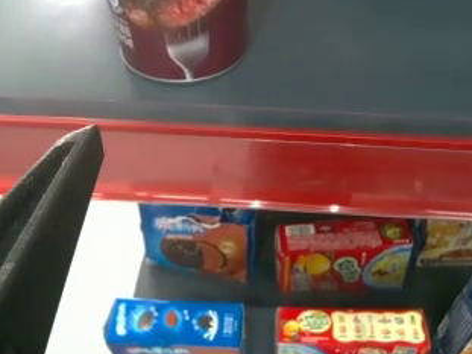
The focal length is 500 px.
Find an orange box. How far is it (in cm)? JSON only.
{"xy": [334, 342], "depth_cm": 47.2}
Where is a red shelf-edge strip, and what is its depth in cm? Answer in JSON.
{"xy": [310, 170], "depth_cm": 22.7}
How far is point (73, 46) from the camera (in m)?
0.25
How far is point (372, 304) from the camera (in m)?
0.57
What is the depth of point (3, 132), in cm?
22.9
